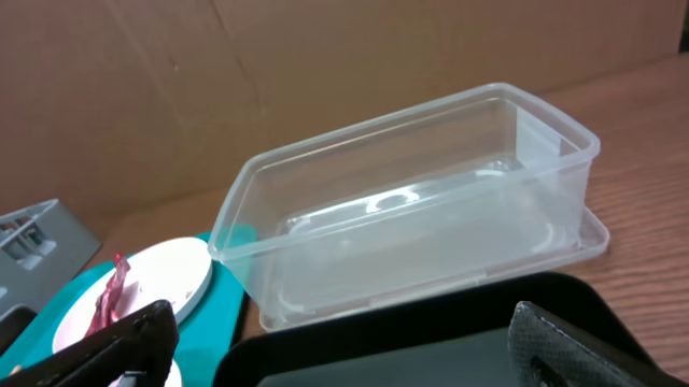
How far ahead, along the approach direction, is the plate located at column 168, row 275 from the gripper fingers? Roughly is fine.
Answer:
About 29 cm
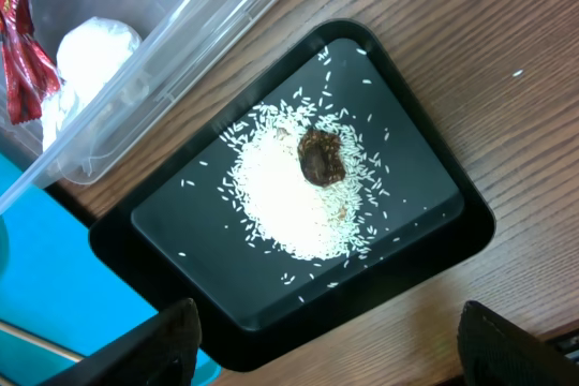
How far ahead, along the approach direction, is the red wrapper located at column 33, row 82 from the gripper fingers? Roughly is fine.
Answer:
About 17 cm
